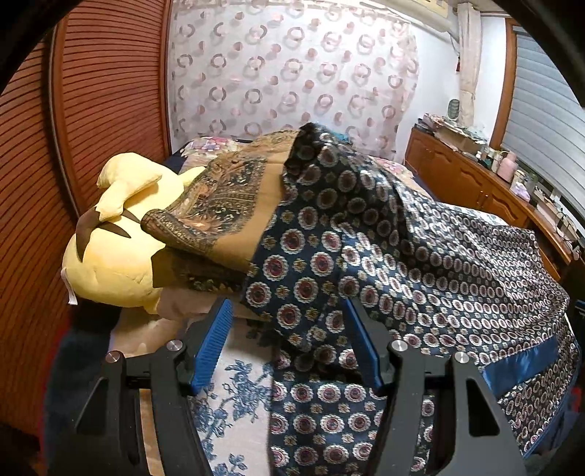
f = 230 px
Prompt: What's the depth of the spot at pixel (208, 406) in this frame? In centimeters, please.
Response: 11.8 cm.

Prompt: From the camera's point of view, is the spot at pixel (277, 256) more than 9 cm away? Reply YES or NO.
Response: YES.

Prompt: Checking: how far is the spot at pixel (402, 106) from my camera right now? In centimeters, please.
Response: 166.2 cm.

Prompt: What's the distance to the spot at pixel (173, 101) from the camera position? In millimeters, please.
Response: 1534 mm.

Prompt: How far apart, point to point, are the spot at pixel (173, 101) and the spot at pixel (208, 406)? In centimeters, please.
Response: 221.7 cm.

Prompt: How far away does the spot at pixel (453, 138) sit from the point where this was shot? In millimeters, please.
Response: 1331 mm.

